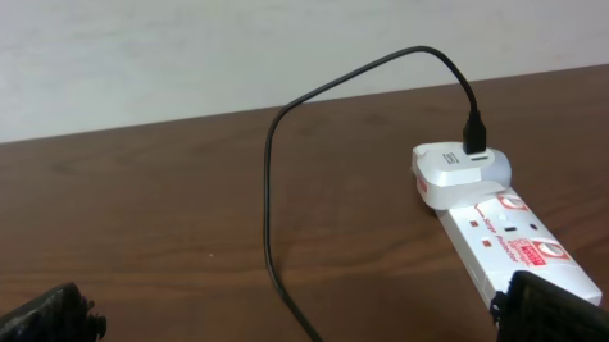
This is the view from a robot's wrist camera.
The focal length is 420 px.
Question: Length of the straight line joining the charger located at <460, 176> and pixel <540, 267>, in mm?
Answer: Around 84 millimetres, point to point.

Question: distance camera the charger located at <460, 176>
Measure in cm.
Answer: Around 32.6 centimetres.

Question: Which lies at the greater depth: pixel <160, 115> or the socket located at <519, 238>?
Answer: Looks like pixel <160, 115>.

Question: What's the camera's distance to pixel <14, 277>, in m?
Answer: 0.364 metres from the camera.

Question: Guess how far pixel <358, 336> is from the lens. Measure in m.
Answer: 0.275 metres or so.

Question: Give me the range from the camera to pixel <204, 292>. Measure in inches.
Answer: I'd say 12.7 inches.

